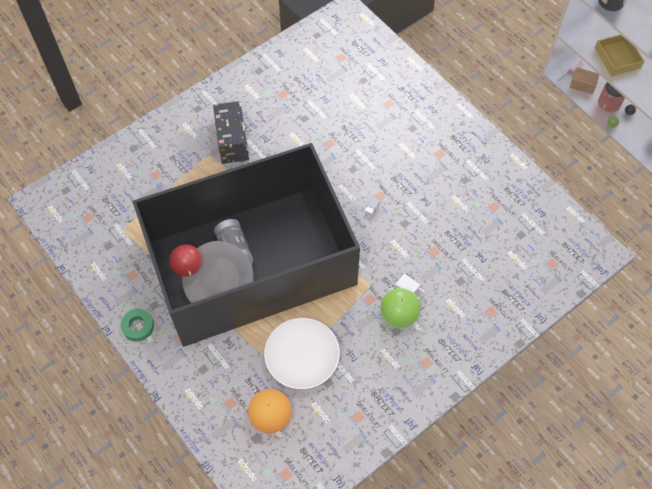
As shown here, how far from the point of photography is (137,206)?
1707mm

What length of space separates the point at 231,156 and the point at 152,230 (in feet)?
0.825

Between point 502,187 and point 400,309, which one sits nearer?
point 400,309

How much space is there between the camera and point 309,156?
180.3cm

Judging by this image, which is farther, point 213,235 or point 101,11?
point 101,11

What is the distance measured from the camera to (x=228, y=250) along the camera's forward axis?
1.774 meters

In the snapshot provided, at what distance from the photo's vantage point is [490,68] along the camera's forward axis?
3232 mm

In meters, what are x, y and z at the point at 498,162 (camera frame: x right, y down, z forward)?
(0.388, -0.184, 1.957)

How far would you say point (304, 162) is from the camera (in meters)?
1.818

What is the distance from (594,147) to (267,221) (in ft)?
5.348

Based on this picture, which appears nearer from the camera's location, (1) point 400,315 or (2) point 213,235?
(1) point 400,315

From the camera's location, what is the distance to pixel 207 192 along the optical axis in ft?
5.831

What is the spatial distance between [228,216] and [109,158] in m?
0.316

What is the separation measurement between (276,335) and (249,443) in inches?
8.62

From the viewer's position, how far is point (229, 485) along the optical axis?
5.338 feet

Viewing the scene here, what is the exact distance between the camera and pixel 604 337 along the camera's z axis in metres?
2.741

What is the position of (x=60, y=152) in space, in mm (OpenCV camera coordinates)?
(-935, -323, 3062)
